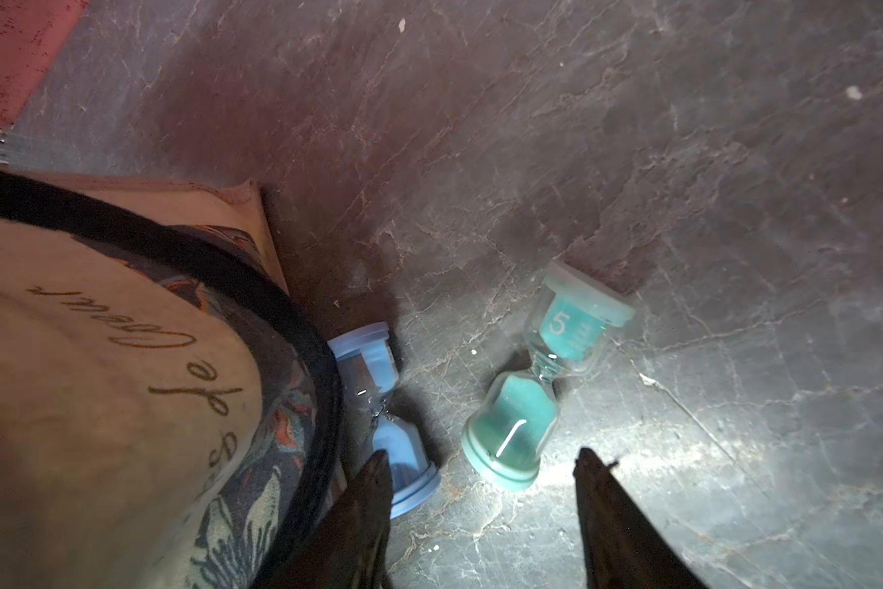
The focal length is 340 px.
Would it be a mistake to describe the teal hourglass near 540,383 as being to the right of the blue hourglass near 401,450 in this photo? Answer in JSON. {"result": "no"}
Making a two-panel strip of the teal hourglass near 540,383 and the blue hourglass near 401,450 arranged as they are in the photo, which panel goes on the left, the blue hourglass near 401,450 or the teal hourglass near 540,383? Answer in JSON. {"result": "the blue hourglass"}
